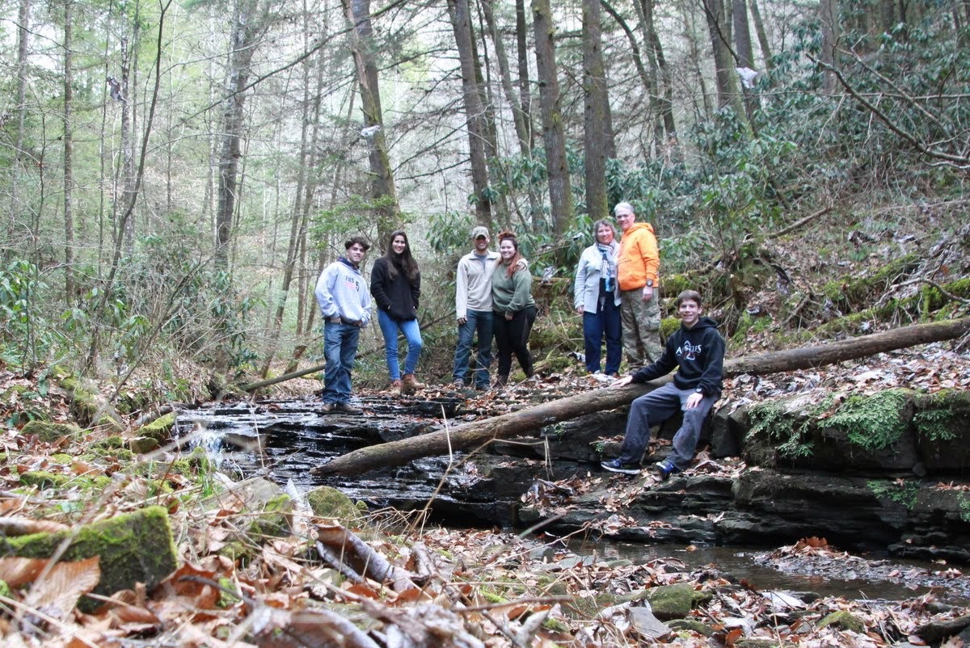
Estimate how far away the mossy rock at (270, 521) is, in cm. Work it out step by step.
Edges: (281, 494), (281, 536)
Physical size ≈ 15.6 cm
Size in the image = 536 − 494 = 42 px
Focal length ≈ 740 px
Depth = focal length × physical size ÷ size in the image = 740 × 15.6 ÷ 42 = 274.9 cm
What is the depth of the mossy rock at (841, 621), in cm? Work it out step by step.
Edges: (817, 622), (866, 628)
Physical size ≈ 25.0 cm
Size in the image = √((866 − 817)² + (628 − 622)²) = 49 px
Depth = focal length × physical size ÷ size in the image = 740 × 25.0 ÷ 49 = 377.6 cm
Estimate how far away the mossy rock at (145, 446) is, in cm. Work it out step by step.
Edges: (128, 445), (159, 444)
Physical size ≈ 25.7 cm
Size in the image = √((159 − 128)² + (445 − 444)²) = 31 px
Depth = focal length × physical size ÷ size in the image = 740 × 25.7 ÷ 31 = 613.5 cm
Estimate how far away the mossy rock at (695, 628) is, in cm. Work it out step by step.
Edges: (668, 622), (715, 632)
Physical size ≈ 23.4 cm
Size in the image = √((715 − 668)² + (632 − 622)²) = 48 px
Depth = focal length × physical size ÷ size in the image = 740 × 23.4 ÷ 48 = 360.8 cm
